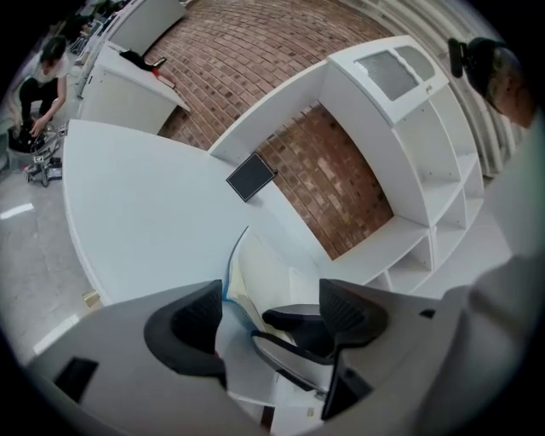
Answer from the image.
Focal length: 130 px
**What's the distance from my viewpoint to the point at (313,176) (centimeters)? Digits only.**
62.6

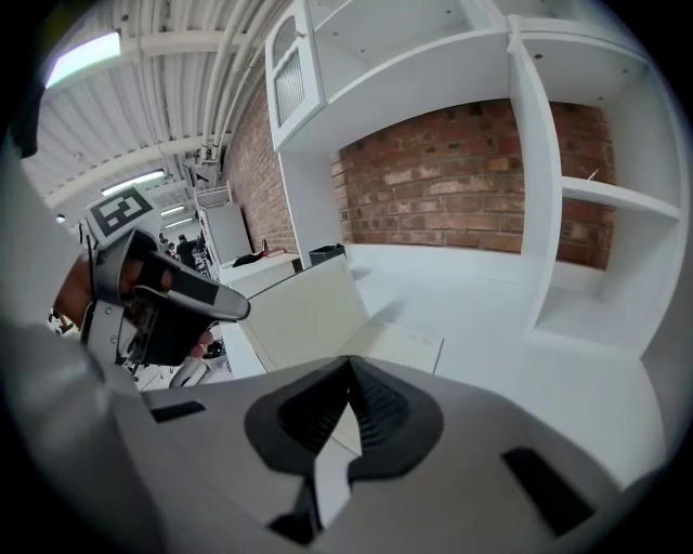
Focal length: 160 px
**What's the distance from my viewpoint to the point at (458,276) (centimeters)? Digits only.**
44.7

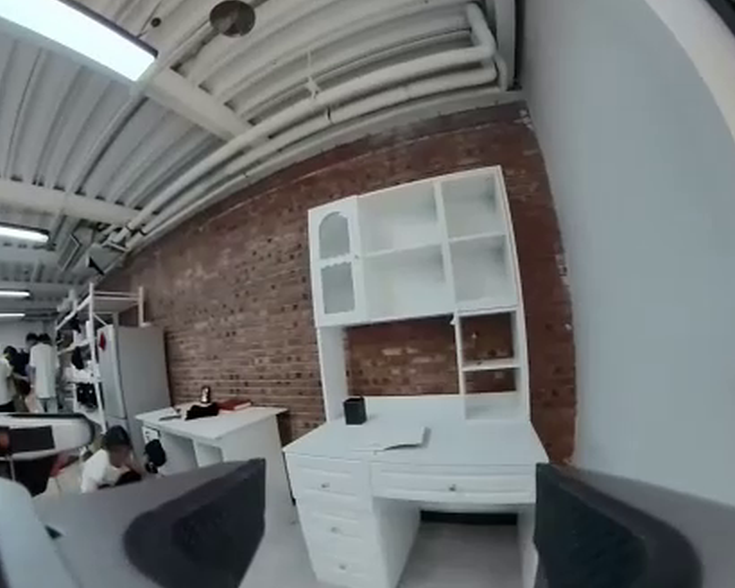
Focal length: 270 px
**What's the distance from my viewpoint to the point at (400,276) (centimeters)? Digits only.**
152.2

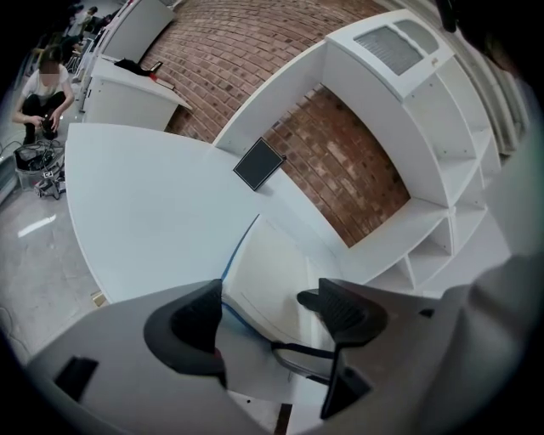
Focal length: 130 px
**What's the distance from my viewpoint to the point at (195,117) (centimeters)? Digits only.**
63.5

